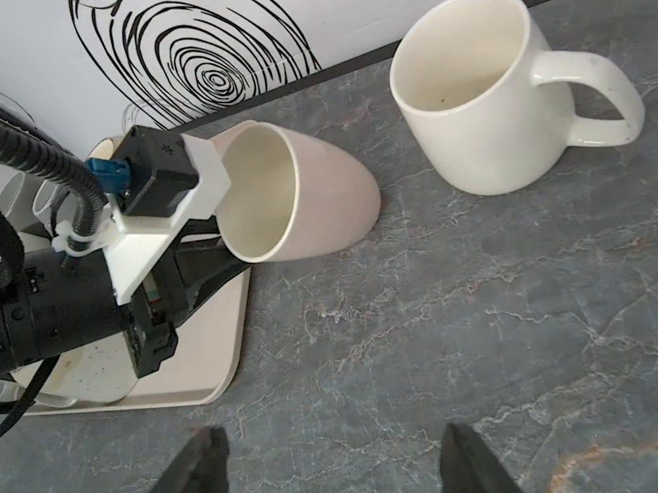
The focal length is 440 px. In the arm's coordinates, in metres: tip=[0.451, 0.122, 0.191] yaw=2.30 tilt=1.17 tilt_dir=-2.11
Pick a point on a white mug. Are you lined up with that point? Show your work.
White mug: at (463, 125)
Going straight down, the gripper lands at: (540, 484)
Gap right in the picture ~ 0.021 m (measured in the arm's xy plane; from this camera angle, the point appears left of the landing spot)
Gap up in the picture ~ 0.148 m
Picture right, in the arm's axes = (cos(yaw), sin(yaw)) = (cos(2.30), sin(2.30)) = (-0.666, 0.746)
Picture up, in the arm's axes = (-sin(yaw), cos(yaw)) = (-0.746, -0.666)
Move = gap right * picture right + gap up * picture up = 0.021 * (-0.666, 0.746) + 0.148 * (-0.746, -0.666) = (-0.124, -0.083) m
New position = tip + move = (0.451, 0.122) + (-0.124, -0.083) = (0.327, 0.039) m
Length of the move = sqrt((-0.124)**2 + (-0.083)**2) = 0.149 m
Lined up (within 0.02 m)? 0.149 >= 0.02, so no
